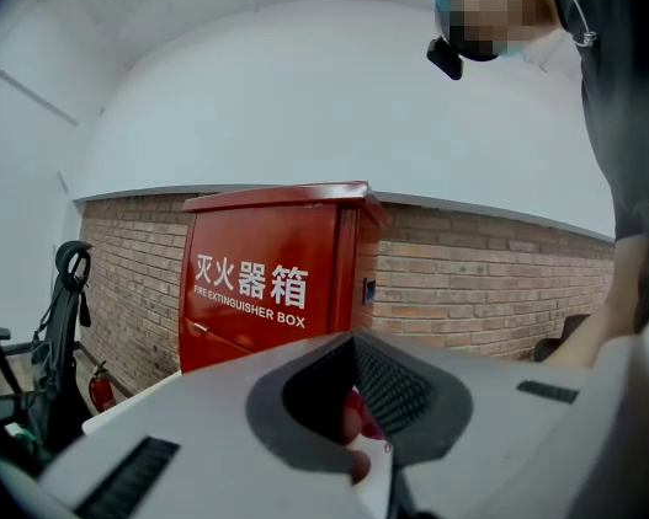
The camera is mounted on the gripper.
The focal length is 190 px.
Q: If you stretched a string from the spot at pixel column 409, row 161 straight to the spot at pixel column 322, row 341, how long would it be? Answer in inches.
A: Approximately 25.0 inches
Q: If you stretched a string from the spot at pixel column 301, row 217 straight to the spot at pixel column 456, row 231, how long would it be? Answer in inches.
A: Approximately 28.0 inches
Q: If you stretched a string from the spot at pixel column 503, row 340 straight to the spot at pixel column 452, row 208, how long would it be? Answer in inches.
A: Approximately 25.8 inches
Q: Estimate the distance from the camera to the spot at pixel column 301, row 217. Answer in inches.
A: Approximately 8.2 inches
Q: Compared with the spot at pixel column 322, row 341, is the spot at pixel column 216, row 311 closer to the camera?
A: No
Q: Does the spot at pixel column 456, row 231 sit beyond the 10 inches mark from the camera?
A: Yes
